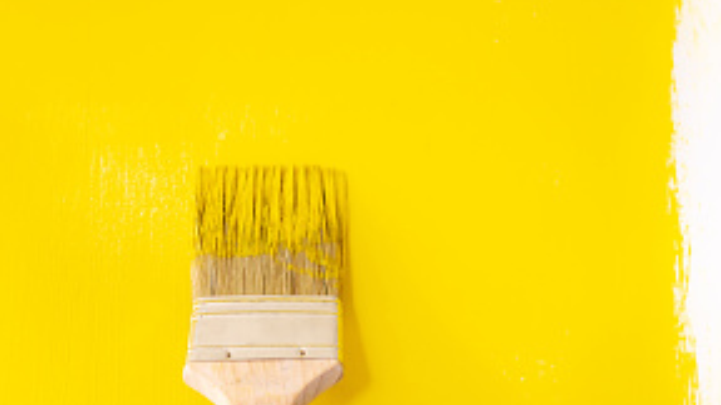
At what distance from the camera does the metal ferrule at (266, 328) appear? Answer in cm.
49.9 cm
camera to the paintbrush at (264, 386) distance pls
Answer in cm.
49.4 cm
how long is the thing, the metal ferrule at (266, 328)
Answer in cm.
6.8 cm
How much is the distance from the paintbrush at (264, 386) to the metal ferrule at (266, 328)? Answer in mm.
26 mm
